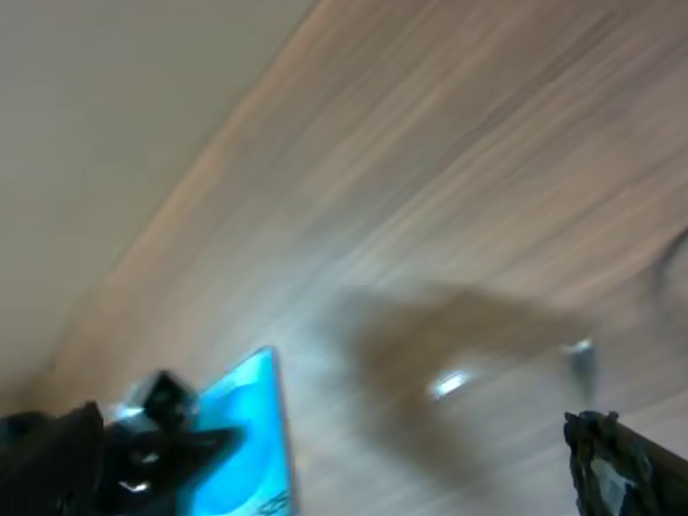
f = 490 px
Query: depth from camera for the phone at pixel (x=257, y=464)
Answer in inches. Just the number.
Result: 11.3
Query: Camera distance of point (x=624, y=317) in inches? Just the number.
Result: 13.8
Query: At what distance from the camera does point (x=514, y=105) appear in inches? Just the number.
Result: 15.4
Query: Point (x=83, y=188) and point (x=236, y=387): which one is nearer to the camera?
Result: point (x=236, y=387)
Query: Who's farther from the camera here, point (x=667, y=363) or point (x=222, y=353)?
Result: point (x=222, y=353)
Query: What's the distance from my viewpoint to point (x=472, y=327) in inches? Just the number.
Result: 16.2
